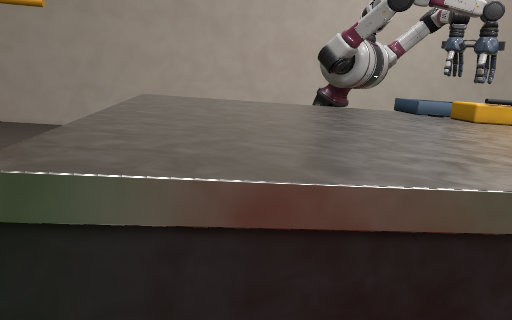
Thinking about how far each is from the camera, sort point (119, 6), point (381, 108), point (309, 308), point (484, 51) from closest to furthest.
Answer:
1. point (309, 308)
2. point (484, 51)
3. point (119, 6)
4. point (381, 108)

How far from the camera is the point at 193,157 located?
45.8 centimetres

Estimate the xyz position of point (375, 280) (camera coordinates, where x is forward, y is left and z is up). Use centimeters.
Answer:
(42.9, -12.1, -12.2)

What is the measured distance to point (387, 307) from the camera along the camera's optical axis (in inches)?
17.21

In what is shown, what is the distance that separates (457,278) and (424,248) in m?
0.053

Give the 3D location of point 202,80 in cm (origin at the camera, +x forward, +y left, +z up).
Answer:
(654.5, 82.9, 123.2)

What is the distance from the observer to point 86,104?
639.2cm

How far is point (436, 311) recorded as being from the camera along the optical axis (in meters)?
0.446

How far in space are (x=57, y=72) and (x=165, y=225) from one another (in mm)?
6670

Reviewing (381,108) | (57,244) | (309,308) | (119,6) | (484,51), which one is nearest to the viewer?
(57,244)

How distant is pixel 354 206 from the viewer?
39.3 cm

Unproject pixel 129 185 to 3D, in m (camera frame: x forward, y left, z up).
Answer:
(0.361, 0.108, -0.022)

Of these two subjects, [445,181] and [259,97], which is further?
[259,97]

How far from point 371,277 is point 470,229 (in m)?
0.107

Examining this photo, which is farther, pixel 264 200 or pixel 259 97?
pixel 259 97

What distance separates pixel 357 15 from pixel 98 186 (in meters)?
6.926

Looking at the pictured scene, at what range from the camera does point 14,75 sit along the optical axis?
20.268 feet

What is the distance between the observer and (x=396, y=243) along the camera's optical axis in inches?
16.67

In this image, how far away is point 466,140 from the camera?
2.689 ft

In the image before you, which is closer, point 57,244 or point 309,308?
point 57,244

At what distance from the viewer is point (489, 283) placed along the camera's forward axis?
0.448 m

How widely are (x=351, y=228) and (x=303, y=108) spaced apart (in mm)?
1012

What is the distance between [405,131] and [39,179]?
74.7cm
